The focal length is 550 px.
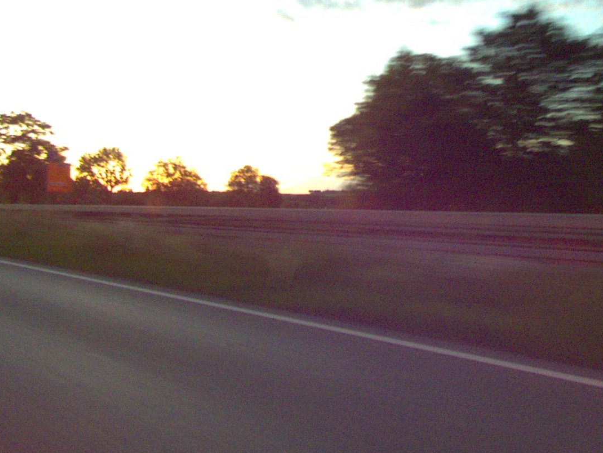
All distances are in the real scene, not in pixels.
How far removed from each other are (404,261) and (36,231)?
37.9 ft

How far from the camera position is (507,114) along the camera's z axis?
2173cm

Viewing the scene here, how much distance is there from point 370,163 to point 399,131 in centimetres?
197

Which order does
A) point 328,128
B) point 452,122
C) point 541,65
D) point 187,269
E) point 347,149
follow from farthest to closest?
point 328,128
point 347,149
point 452,122
point 541,65
point 187,269

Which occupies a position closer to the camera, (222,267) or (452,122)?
(222,267)

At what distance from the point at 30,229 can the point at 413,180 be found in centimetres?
1506

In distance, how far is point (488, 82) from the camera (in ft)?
68.3

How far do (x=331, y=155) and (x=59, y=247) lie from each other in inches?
858

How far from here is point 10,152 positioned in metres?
56.4

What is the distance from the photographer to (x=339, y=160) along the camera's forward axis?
35.6m

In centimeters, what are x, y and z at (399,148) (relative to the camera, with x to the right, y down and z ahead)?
(442, -339, 2441)

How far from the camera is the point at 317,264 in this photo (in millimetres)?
9044

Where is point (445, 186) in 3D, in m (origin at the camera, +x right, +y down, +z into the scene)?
(6.01, -1.60, 22.66)

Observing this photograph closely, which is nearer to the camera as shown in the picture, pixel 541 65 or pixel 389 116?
pixel 541 65

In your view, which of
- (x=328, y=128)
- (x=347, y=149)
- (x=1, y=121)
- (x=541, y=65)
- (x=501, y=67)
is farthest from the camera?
(x=1, y=121)

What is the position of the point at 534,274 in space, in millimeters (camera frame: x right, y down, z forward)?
(2825, 563, 6648)

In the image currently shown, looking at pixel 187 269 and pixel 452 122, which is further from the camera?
pixel 452 122

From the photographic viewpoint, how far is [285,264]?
8778mm

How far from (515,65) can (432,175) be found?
5.65 m

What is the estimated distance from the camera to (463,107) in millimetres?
24199

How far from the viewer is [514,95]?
19283 millimetres

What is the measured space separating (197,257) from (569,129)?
14292 mm

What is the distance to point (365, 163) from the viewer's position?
84.3ft
